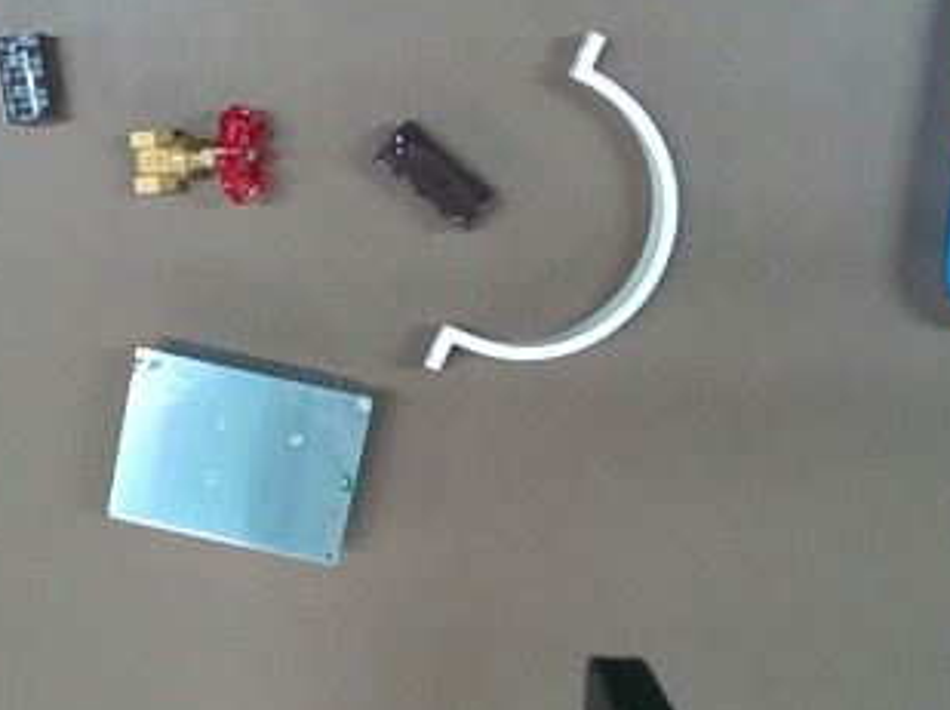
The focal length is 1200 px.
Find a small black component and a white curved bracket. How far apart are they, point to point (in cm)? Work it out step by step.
Small black component: pixel (438, 179), depth: about 63.4 cm
White curved bracket: pixel (662, 219), depth: about 63.2 cm
Gap in the image plane: about 12.1 cm
Depth gap = 63.4 - 63.2 = 0.2 cm
Distance = sqrt(gap in the image plane^2 + depth gap^2) = sqrt(12.1^2 + 0.2^2) = 12.1 cm
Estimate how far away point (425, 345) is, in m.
0.67
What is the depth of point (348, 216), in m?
0.66
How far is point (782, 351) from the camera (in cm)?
65.9
